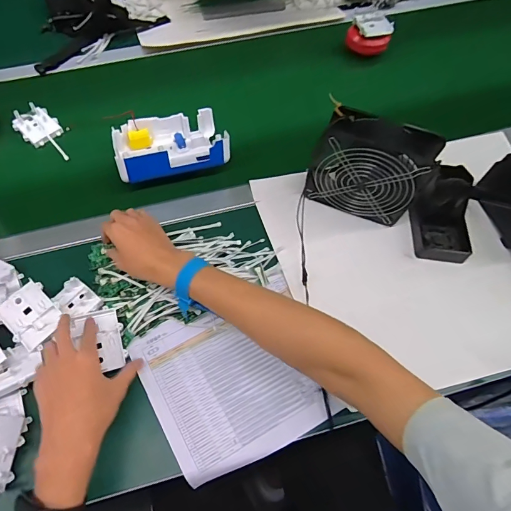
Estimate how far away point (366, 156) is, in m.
0.525
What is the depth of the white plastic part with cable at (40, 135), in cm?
69.9
